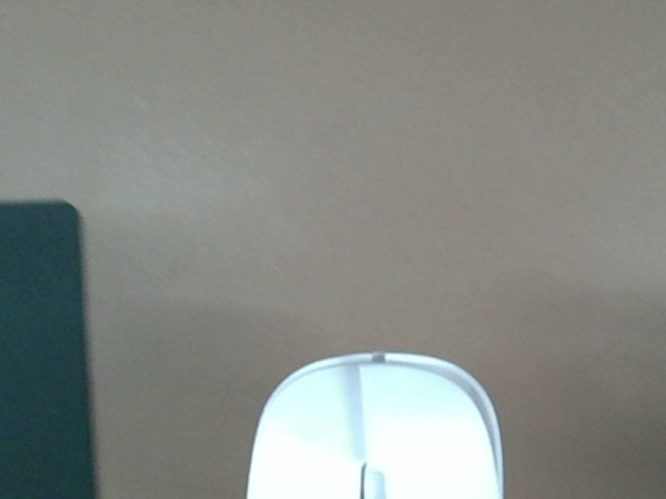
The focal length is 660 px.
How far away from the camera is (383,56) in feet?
1.048

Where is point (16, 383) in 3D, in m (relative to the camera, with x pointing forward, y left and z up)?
(0.351, 0.161, -0.070)

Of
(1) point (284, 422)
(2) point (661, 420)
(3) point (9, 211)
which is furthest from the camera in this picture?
(3) point (9, 211)

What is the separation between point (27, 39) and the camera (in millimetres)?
353

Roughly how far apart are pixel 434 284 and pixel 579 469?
4.55 inches

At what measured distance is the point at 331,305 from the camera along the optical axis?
1.057ft

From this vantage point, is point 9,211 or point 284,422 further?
point 9,211

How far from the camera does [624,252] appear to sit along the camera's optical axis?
0.296 metres

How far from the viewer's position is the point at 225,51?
13.15 inches

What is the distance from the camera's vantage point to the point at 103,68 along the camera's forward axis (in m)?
0.345

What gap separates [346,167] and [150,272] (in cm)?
11.1

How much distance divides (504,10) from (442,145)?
0.068 m

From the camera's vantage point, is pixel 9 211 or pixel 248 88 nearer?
pixel 248 88

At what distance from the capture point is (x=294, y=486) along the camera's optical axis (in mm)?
131

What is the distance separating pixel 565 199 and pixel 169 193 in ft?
0.632

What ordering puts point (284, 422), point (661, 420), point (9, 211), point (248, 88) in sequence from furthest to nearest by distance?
point (9, 211) → point (248, 88) → point (661, 420) → point (284, 422)

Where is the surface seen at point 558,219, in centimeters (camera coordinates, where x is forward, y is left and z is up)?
(30.2, -10.7, 1.4)

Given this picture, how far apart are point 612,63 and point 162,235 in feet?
0.759

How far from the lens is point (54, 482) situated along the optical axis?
34.8 centimetres

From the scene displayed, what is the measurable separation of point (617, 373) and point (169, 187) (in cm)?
23.7

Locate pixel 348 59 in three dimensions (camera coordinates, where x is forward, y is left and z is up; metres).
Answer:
(0.323, -0.008, 0.089)

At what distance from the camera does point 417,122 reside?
31.6 centimetres

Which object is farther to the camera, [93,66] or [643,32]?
[93,66]
